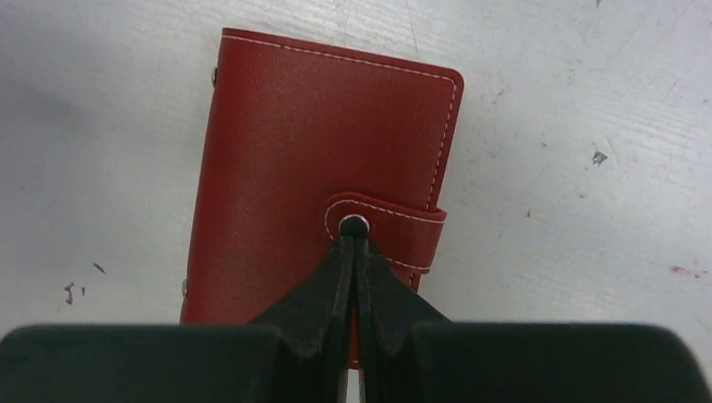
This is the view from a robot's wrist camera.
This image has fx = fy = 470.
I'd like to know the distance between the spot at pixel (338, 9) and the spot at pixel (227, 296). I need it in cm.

Approximately 10.3 centimeters

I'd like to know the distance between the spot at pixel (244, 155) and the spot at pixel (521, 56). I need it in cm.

Approximately 9.8 centimeters

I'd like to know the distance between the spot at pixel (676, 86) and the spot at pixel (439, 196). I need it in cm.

Approximately 9.1 centimeters

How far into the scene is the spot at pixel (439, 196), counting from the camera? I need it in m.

Approximately 0.151 meters

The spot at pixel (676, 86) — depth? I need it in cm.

Approximately 15.5 centimeters

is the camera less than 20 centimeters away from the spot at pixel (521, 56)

Yep

